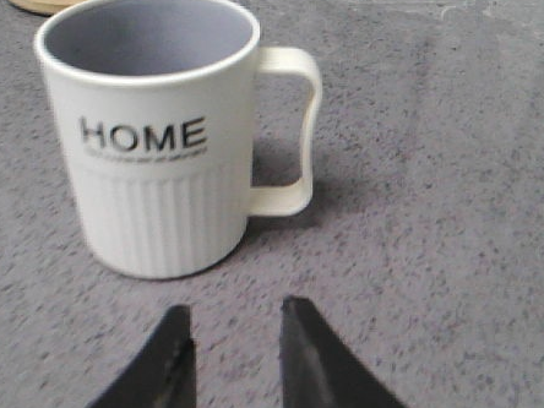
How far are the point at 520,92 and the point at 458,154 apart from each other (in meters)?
0.088

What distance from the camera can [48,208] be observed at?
28.8cm

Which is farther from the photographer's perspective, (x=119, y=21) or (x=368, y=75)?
(x=368, y=75)

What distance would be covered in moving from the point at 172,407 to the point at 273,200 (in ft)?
0.654

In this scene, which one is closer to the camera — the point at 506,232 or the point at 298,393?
the point at 298,393

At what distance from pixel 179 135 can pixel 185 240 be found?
0.053 metres

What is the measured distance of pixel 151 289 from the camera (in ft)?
0.829

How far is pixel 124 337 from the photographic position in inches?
9.20

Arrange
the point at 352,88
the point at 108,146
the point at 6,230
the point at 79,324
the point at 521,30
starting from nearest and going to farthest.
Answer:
the point at 108,146 → the point at 79,324 → the point at 6,230 → the point at 352,88 → the point at 521,30

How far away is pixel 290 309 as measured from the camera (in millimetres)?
111

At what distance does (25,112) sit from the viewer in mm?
355

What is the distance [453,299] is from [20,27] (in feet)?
1.213

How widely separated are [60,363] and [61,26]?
12.8cm

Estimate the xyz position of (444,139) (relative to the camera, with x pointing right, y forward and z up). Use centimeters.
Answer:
(9.6, 34.5, 3.7)

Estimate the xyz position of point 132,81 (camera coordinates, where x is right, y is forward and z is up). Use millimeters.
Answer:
(-45, 190, 39)

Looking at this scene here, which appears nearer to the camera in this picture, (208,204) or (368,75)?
(208,204)

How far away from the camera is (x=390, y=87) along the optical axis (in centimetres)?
39.0

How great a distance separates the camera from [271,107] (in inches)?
14.46

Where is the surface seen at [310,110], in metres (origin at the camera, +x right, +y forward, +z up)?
(0.015, 0.242, 0.037)

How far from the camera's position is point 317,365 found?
3.50 inches

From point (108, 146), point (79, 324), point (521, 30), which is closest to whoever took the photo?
point (108, 146)

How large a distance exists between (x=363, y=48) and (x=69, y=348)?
299 mm

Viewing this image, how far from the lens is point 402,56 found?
1.384 ft
